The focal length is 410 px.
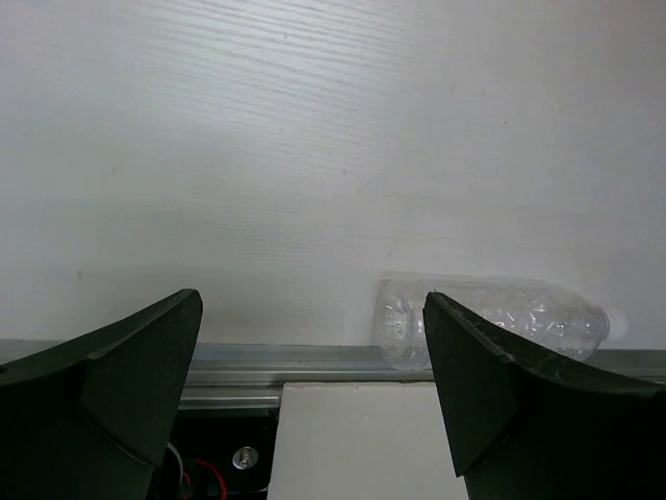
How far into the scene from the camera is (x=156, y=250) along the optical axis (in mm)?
265

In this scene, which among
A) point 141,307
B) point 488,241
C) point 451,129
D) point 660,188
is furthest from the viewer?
point 660,188

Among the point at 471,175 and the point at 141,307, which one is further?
the point at 471,175

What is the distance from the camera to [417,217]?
0.31 m

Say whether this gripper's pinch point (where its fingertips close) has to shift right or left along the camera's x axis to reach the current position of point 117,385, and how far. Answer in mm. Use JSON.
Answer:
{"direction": "left", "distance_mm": 42}

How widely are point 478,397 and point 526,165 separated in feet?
0.90

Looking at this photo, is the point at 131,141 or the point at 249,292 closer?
the point at 131,141

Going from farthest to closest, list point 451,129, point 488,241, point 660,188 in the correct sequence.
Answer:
point 660,188 → point 488,241 → point 451,129

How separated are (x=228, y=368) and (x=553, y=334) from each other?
9.59 inches

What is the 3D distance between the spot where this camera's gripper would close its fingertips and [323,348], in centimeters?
17.7

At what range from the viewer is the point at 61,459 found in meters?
0.07

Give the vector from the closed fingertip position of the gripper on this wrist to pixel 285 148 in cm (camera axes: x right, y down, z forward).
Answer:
(-2.1, -8.6, 12.1)

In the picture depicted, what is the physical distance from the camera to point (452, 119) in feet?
0.97

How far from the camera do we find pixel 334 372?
1.066ft

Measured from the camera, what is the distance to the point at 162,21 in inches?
9.24

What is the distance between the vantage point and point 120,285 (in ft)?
0.87

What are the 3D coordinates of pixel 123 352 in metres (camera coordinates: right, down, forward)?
(-0.047, 0.023, 0.095)

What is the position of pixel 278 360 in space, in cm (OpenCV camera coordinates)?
(-3.6, 8.2, 31.3)

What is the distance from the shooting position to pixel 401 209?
11.88 inches

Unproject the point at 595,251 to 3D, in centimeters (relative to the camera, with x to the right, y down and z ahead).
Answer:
(24.1, -0.2, 36.0)

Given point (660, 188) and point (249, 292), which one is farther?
point (660, 188)

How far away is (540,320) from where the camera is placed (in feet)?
0.98

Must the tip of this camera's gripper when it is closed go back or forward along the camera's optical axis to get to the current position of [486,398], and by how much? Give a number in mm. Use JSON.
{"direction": "back", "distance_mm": 58}

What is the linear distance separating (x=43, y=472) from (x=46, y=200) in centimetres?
22.0

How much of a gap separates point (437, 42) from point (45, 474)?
0.30m

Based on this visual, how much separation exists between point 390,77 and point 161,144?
156 millimetres

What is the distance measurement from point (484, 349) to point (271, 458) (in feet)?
0.92
